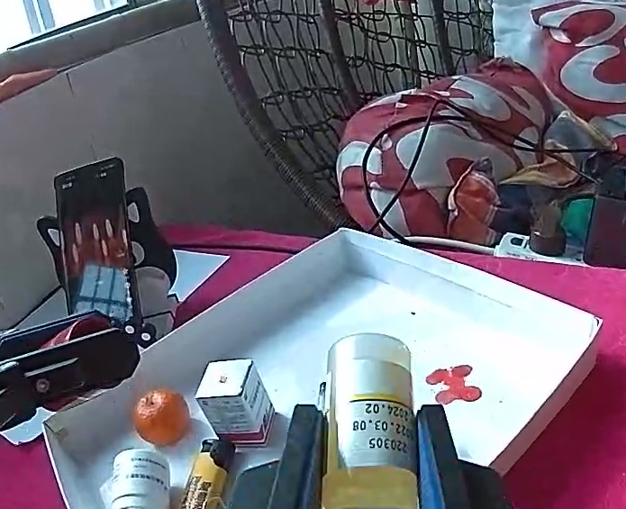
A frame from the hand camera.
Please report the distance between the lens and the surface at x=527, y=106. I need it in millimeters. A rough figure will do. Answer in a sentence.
I'd say 678 mm.
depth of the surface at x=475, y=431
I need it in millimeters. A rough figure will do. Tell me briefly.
308 mm from the camera.
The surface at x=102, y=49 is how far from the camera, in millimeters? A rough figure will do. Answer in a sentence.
The depth is 660 mm.
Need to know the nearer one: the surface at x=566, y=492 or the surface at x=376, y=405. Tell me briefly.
Going with the surface at x=376, y=405.
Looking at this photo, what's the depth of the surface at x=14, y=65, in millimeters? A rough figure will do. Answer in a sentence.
That's 573 mm.
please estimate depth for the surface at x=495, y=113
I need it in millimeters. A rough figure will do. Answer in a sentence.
I'd say 619 mm.
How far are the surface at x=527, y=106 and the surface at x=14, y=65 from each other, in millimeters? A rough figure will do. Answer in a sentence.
I get 651 mm.
